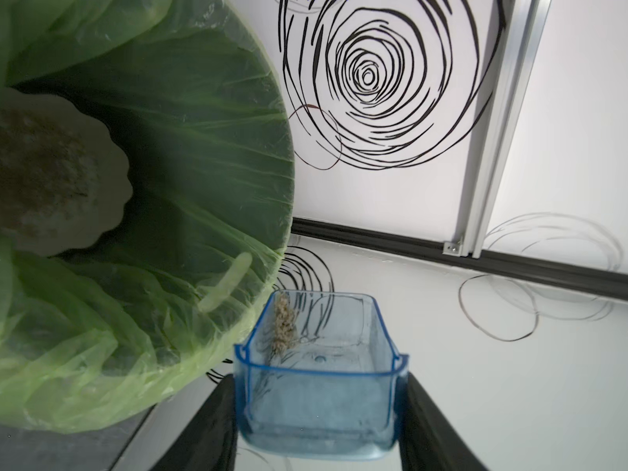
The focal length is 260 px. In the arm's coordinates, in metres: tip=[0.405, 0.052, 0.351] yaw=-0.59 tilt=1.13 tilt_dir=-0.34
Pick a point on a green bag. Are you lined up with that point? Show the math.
Green bag: pixel (82, 334)
Where the gripper would land if it went straight down: (107, 298)
Gap right in the picture ≈ -0.027 m
Gap up in the picture ≈ 0.003 m
Picture right, in the arm's axes = (cos(yaw), sin(yaw)) = (cos(-0.59), sin(-0.59)) = (0.831, -0.556)
Picture up, in the arm's axes = (-sin(yaw), cos(yaw)) = (0.556, 0.831)
Move = gap right × picture right + gap up × picture up = -0.027 × (0.831, -0.556) + 0.003 × (0.556, 0.831) = (-0.021, 0.018) m
Goal = tip + move = (0.405, 0.052) + (-0.021, 0.018) = (0.384, 0.070) m
Distance to move = √((-0.021)² + 0.018²) = 0.028 m
Lined up (within 0.02 m)? 0.028 ≥ 0.02, so no
